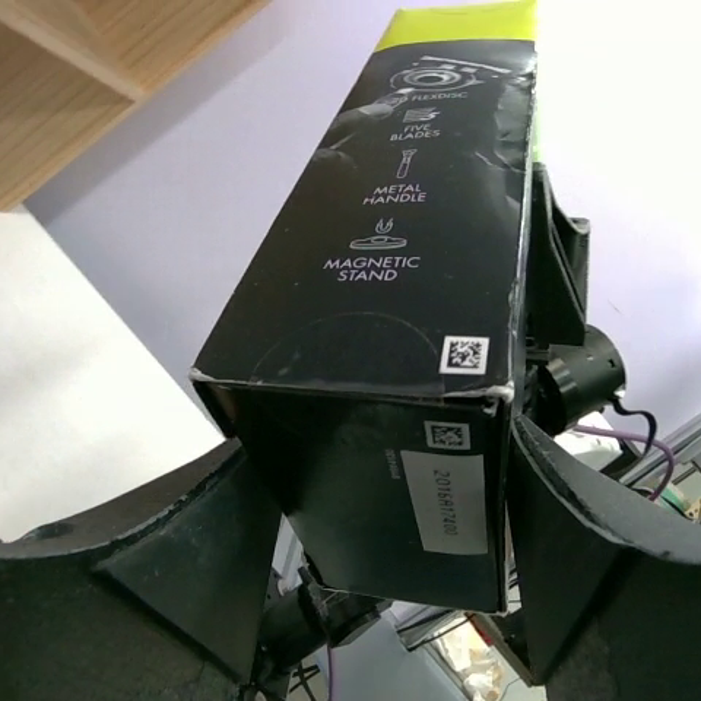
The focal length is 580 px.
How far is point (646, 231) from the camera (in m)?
0.81
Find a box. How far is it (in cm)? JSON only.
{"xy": [359, 361], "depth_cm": 9.7}
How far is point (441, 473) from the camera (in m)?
0.10
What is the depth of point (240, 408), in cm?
10.2
